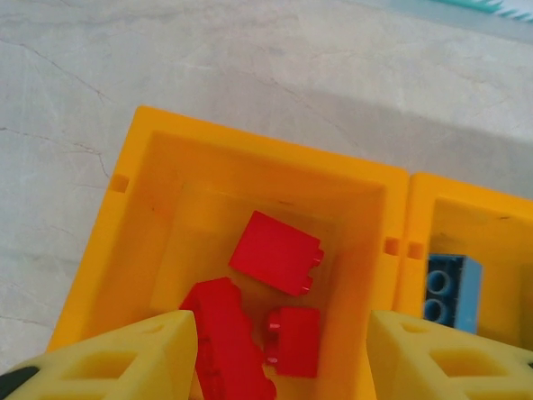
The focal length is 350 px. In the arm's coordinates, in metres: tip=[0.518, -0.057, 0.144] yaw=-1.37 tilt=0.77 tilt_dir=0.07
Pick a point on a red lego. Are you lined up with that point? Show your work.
Red lego: at (275, 252)
Spot straight below the gripper: (256, 318)
Error right in the image: about 0.008 m
Error up in the image: about 0.032 m
Image right, in the arm's axes = (cos(yaw), sin(yaw)) = (cos(-1.37), sin(-1.37)) = (0.199, -0.980)
Image up, in the arm's axes = (-sin(yaw), cos(yaw)) = (0.980, 0.199)
Move = error right * image right + error up * image up = 0.008 * (0.199, -0.980) + 0.032 * (0.980, 0.199) = (0.033, -0.001) m
New position = tip + move = (0.518, -0.057) + (0.033, -0.001) = (0.551, -0.058) m
Length of the move = sqrt(0.033^2 + (-0.001)^2) = 0.033 m
Lined up (within 0.02 m)? 0.033 >= 0.02, so no
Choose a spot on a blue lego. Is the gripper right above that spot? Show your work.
Blue lego: at (453, 275)
Spot straight below the gripper: (256, 318)
Error right in the image: about 0.104 m
Error up in the image: about 0.022 m
Image right, in the arm's axes = (cos(yaw), sin(yaw)) = (cos(-1.37), sin(-1.37)) = (0.199, -0.980)
Image up, in the arm's axes = (-sin(yaw), cos(yaw)) = (0.980, 0.199)
Move = error right * image right + error up * image up = 0.104 * (0.199, -0.980) + 0.022 * (0.980, 0.199) = (0.042, -0.098) m
New position = tip + move = (0.518, -0.057) + (0.042, -0.098) = (0.560, -0.155) m
Length of the move = sqrt(0.042^2 + (-0.098)^2) = 0.107 m
Lined up (within 0.02 m)? 0.107 >= 0.02, so no
